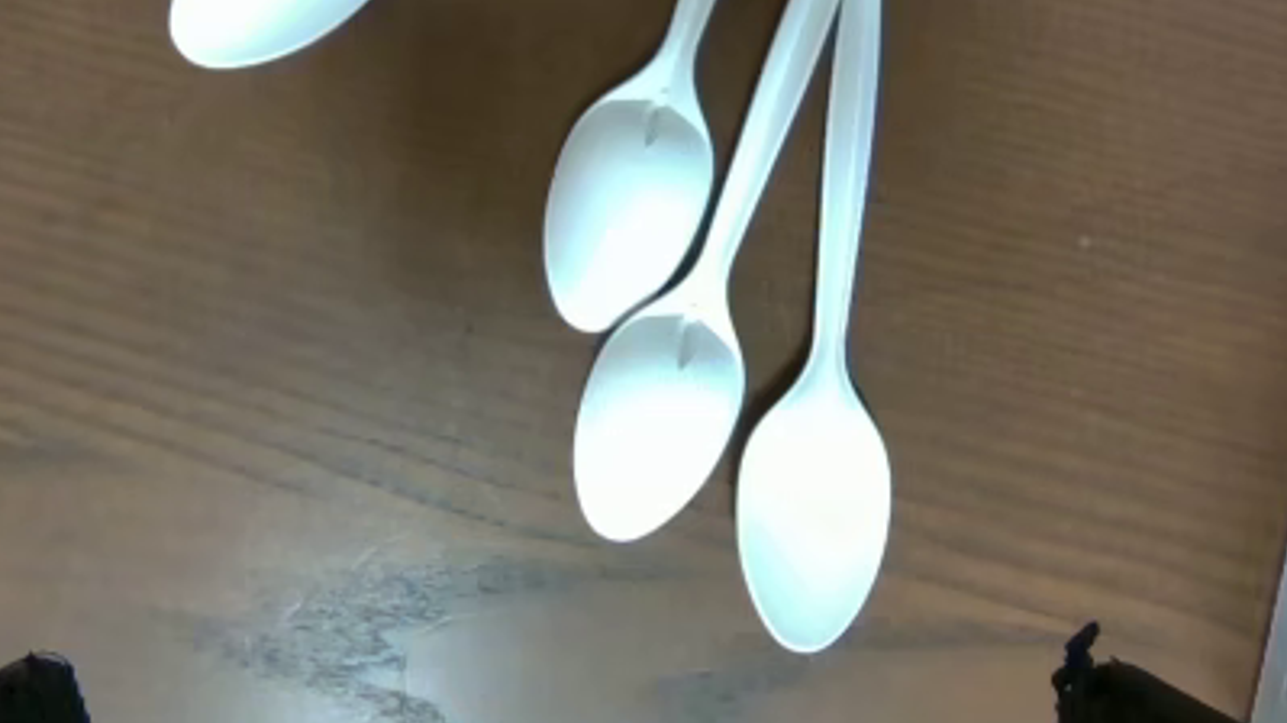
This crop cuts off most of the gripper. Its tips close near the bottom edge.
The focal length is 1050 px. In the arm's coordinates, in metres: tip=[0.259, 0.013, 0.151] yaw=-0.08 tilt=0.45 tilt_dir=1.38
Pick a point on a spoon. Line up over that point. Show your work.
Spoon: at (666, 382)
Going straight down, the gripper lands at: (521, 475)
Offset right in the image ≈ 0.034 m
Offset up in the image ≈ 0.024 m
Image right, in the arm's axes = (cos(yaw), sin(yaw)) = (cos(-0.08), sin(-0.08)) = (0.997, -0.080)
Image up, in the arm's axes = (-sin(yaw), cos(yaw)) = (0.080, 0.997)
Move = offset right · image right + offset up · image up = 0.034 · (0.997, -0.080) + 0.024 · (0.080, 0.997) = (0.036, 0.021) m
Target = tip + move = (0.259, 0.013) + (0.036, 0.021) = (0.295, 0.034) m
Length of the move = √(0.036² + 0.021²) = 0.042 m
Lined up before the move (within 0.02 m)? 0.042 ≥ 0.02, so no
